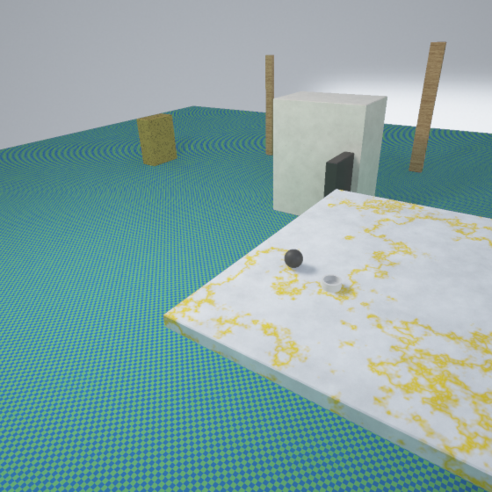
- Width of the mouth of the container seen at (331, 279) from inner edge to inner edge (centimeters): 3.2cm
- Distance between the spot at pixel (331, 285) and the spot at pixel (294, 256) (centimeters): 10.2cm
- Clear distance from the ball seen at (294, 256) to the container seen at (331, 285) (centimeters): 6.2cm
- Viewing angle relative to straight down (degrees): 62°
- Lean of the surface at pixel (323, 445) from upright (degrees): 90°
